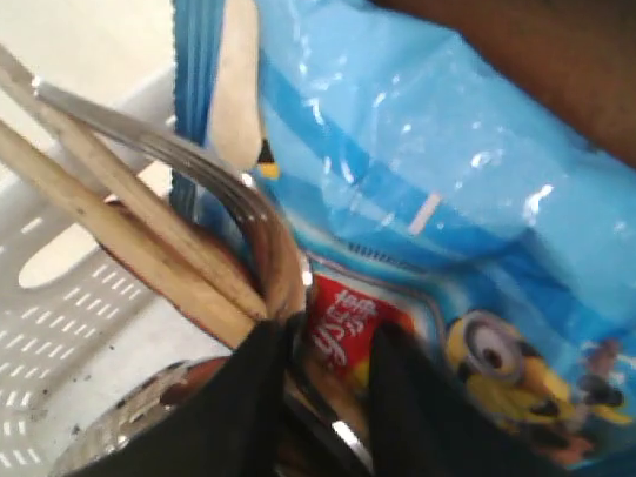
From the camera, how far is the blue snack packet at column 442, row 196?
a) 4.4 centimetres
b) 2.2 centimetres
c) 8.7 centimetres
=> c)
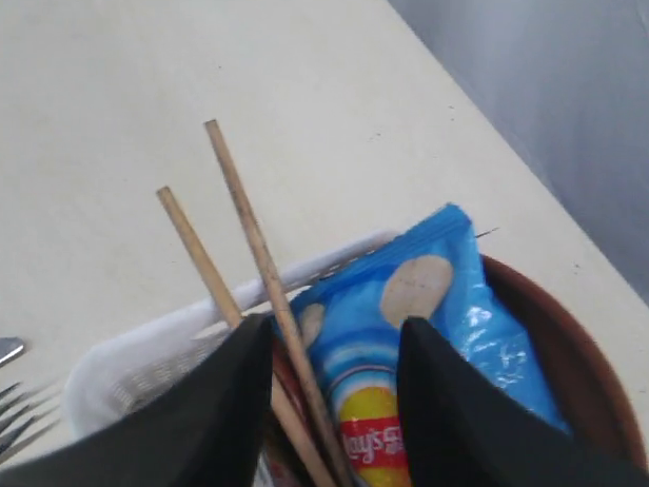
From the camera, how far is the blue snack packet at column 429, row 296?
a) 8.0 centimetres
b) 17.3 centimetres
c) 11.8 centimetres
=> b)
